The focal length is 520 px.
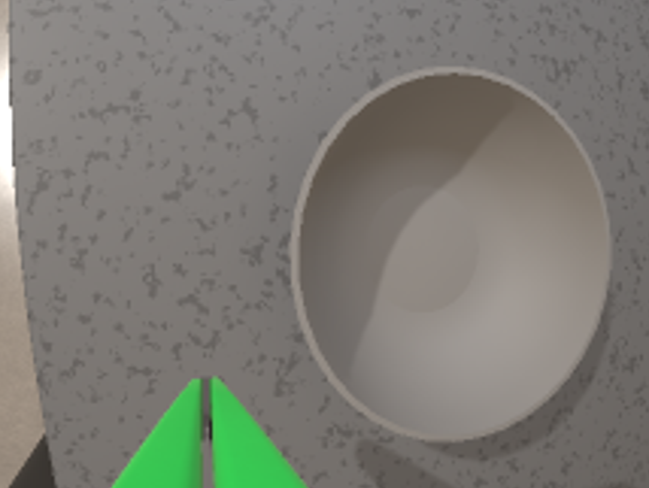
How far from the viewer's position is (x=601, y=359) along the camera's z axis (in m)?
0.297

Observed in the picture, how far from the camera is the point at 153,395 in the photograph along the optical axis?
0.232 m

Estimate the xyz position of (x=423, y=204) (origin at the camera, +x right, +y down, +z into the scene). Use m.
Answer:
(0.049, -0.020, 0.255)

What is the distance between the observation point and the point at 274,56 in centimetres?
23.9

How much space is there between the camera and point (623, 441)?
0.309 metres

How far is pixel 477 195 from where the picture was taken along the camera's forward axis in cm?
26.1

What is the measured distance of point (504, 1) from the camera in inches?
10.56

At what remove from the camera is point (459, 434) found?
210 millimetres

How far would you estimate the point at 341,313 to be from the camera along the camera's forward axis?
9.21 inches

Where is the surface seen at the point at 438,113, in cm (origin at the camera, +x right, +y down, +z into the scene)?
(5.3, -6.0, 23.0)
